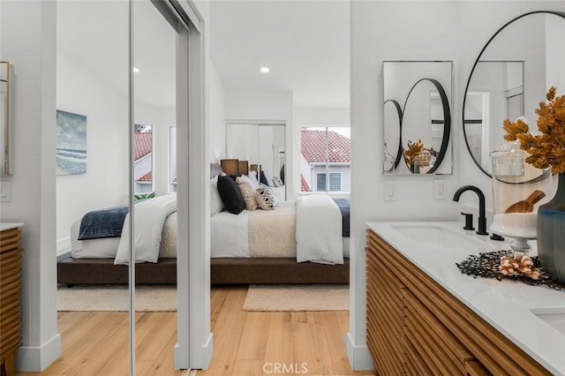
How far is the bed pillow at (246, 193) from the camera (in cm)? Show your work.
Endpoints: (242, 176), (254, 210)
Physical size ~ 41.2 cm
Size in the image = sqrt((254 - 242)**2 + (210 - 176)**2) = 36 px
Focal length ~ 320 px
Distance from the camera = focal length * physical size / size in the image = 320 * 41.2 / 36 = 366.2 cm
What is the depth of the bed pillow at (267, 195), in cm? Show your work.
Endpoints: (260, 185), (274, 208)
Physical size ~ 30.5 cm
Size in the image = sqrt((274 - 260)**2 + (208 - 185)**2) = 27 px
Distance from the camera = focal length * physical size / size in the image = 320 * 30.5 / 27 = 361.5 cm
